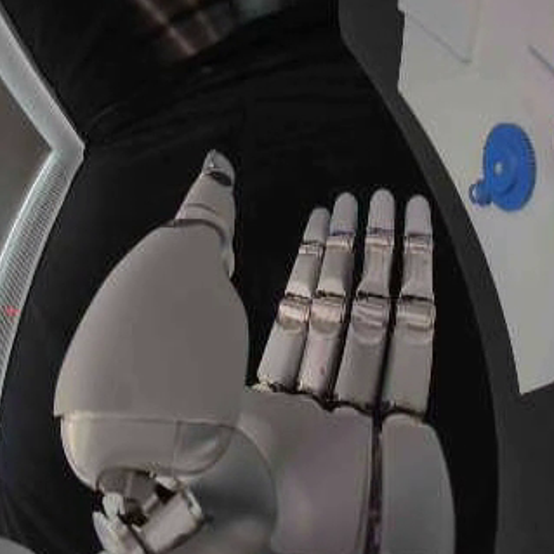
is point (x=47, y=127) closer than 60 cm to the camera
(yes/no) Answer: no
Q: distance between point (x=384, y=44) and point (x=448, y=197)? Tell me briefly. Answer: Straight-line distance, point (x=384, y=44) to point (x=448, y=197): 25.5 cm.
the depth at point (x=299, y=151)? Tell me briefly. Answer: The picture puts point (x=299, y=151) at a depth of 90.8 cm.
